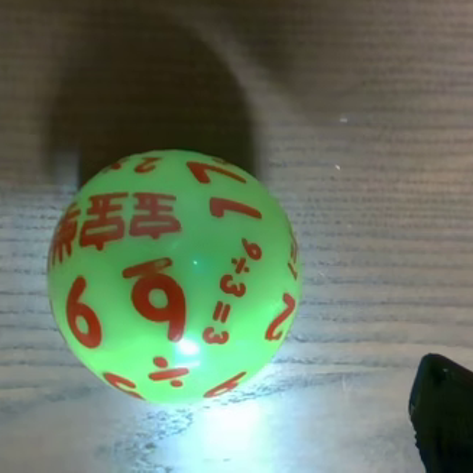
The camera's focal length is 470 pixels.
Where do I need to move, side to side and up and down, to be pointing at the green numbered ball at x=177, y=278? left 0.0 cm, up 1.8 cm
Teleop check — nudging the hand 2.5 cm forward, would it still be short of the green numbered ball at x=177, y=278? no
